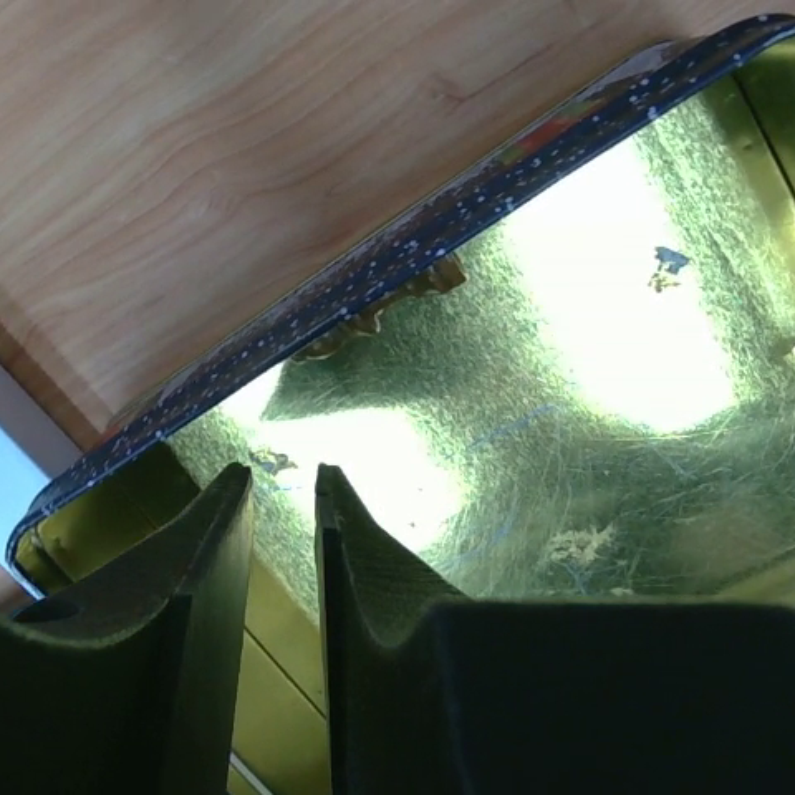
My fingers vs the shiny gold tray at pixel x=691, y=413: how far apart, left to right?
Roughly 9.6 centimeters right.
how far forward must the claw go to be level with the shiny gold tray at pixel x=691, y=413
2.4 centimeters forward.
